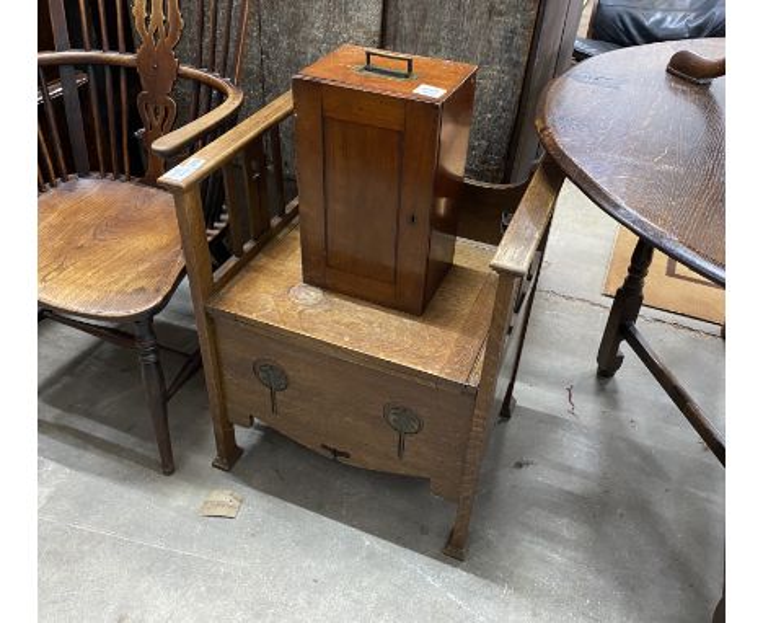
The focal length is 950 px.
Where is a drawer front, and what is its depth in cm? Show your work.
Pixel: (346, 408)
Edges: (222, 359), (463, 450)
Size in pixels = √((463 − 222)² + (450 − 359)²) = 258 px
Real size ≈ 46.6 cm
Depth = focal length × real size / size in pixels = 950 × 46.6 / 258 = 171.6 cm
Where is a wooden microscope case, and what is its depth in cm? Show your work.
Pixel: (380, 173)
Edges: (377, 300), (387, 53)
Size in pixels = √((387 − 377)² + (300 − 53)²) = 247 px
Real size ≈ 40.7 cm
Depth = focal length × real size / size in pixels = 950 × 40.7 / 247 = 156.5 cm
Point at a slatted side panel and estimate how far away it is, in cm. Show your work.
Pixel: (255, 198)
Edges: (229, 276), (274, 126)
Size in pixels = √((274 − 229)² + (276 − 126)²) = 157 px
Real size ≈ 29.8 cm
Depth = focal length × real size / size in pixels = 950 × 29.8 / 157 = 180.3 cm
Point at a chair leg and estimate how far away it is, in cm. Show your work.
Pixel: (155, 390)
Edges: (142, 320), (168, 475)
Size in pixels = √((168 − 142)² + (475 − 320)²) = 157 px
Real size ≈ 30.1 cm
Depth = focal length × real size / size in pixels = 950 × 30.1 / 157 = 182.1 cm
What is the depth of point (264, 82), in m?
2.12
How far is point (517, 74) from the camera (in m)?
1.89
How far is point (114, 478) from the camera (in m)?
1.94
